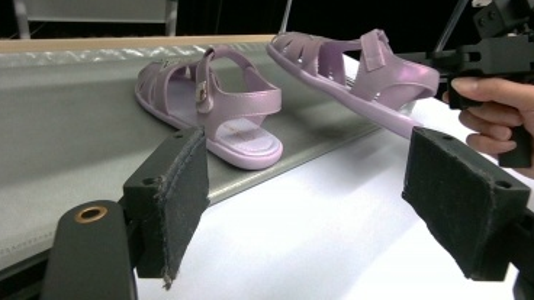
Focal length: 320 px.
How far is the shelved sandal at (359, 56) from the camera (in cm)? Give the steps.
Real size ≈ 6.6 cm
Endpoints: (335, 99), (375, 30)
Size in the image = √((375 − 335)² + (99 − 30)²) = 80 px
Depth = focal length × real size / size in the image = 320 × 6.6 / 80 = 26.4 cm
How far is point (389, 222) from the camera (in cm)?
24.8
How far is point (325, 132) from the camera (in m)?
0.340
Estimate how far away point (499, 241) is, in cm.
6.9
